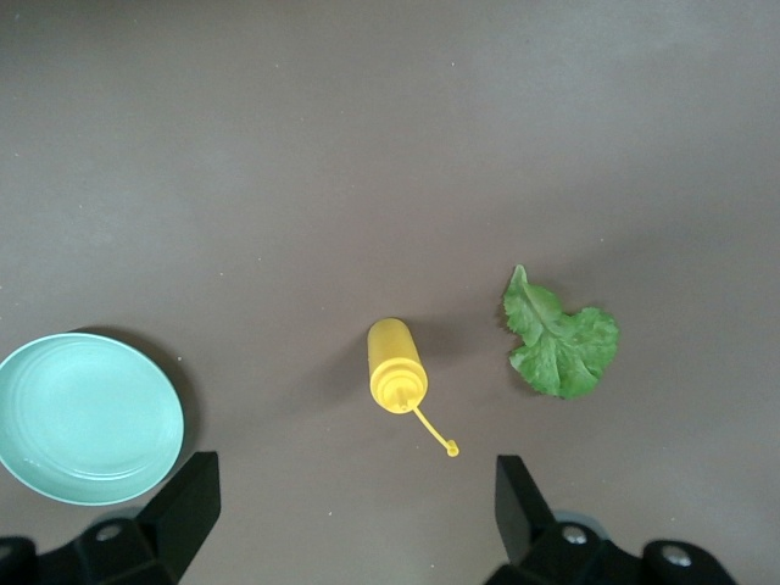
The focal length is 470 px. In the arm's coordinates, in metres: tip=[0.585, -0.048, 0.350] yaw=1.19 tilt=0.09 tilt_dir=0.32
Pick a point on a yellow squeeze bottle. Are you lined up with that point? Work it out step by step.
Yellow squeeze bottle: pixel (399, 380)
Where the gripper would land: (359, 289)
Error right in the picture ≈ 0.030 m
Error up in the picture ≈ -0.048 m
Picture right, in the arm's axes = (cos(yaw), sin(yaw)) = (cos(1.19), sin(1.19)) = (0.372, 0.928)
Picture up, in the arm's axes = (-sin(yaw), cos(yaw)) = (-0.928, 0.372)
Move = error right × picture right + error up × picture up = 0.030 × (0.372, 0.928) + (-0.048) × (-0.928, 0.372) = (0.056, 0.010) m
Goal = tip + move = (0.585, -0.048) + (0.056, 0.010) = (0.641, -0.038) m
Distance to move = √(0.056² + 0.010²) = 0.057 m
Lined up (within 0.02 m)? 0.057 ≥ 0.02, so no
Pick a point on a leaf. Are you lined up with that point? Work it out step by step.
Leaf: pixel (564, 354)
Where the gripper would land: (359, 289)
Error right in the picture ≈ 0.232 m
Error up in the picture ≈ -0.081 m
Picture right, in the arm's axes = (cos(yaw), sin(yaw)) = (cos(1.19), sin(1.19)) = (0.372, 0.928)
Picture up, in the arm's axes = (-sin(yaw), cos(yaw)) = (-0.928, 0.372)
Move = error right × picture right + error up × picture up = 0.232 × (0.372, 0.928) + (-0.081) × (-0.928, 0.372) = (0.161, 0.185) m
Goal = tip + move = (0.585, -0.048) + (0.161, 0.185) = (0.746, 0.137) m
Distance to move = √(0.161² + 0.185²) = 0.245 m
Lined up (within 0.02 m)? 0.245 ≥ 0.02, so no
